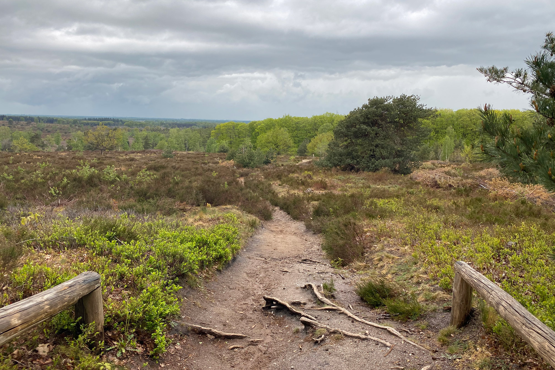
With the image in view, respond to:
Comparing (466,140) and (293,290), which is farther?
(466,140)

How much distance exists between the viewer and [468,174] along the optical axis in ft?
66.9

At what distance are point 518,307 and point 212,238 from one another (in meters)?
5.81

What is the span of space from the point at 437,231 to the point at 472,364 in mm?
5012

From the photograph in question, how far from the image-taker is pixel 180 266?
5.52 metres

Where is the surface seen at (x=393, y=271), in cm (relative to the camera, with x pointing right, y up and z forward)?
(239, -177, 638)

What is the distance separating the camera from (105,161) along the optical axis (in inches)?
1018

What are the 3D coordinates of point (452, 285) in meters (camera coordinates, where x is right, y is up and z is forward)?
(2.82, -1.63, 5.02)

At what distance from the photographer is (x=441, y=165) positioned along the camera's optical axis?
31562 mm

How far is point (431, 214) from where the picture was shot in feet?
31.5

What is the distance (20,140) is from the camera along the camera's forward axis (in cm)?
6606

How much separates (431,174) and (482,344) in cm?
1909

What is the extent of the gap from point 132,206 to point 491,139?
10.4 meters

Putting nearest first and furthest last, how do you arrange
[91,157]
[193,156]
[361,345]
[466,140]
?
[361,345]
[91,157]
[193,156]
[466,140]

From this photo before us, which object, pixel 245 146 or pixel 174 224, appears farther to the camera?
pixel 245 146

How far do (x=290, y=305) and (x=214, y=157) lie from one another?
38.2 meters

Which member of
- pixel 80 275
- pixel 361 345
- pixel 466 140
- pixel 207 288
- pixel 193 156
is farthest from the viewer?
pixel 466 140

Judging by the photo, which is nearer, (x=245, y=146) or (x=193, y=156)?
(x=193, y=156)

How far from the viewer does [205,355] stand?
3.96 m

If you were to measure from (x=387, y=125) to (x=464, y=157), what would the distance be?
924 inches

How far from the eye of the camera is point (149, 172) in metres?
17.3

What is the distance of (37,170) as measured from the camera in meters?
15.4

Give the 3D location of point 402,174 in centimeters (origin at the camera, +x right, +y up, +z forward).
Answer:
(1027, 89, 2545)
